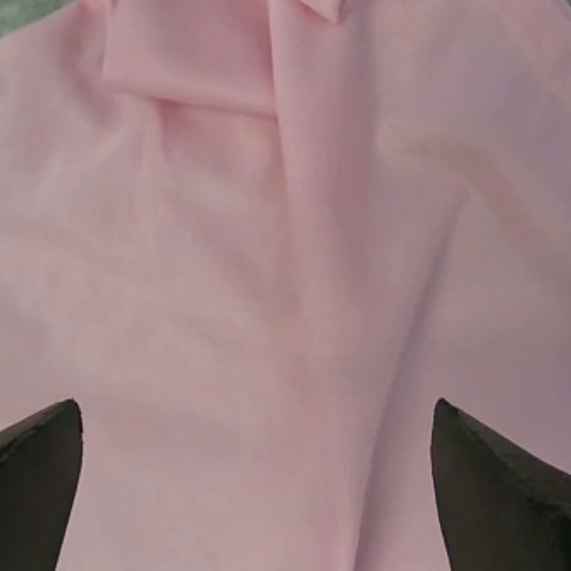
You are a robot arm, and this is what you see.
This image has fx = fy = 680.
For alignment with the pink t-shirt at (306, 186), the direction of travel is right.
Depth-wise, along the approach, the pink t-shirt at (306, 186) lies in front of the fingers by 0.130m.
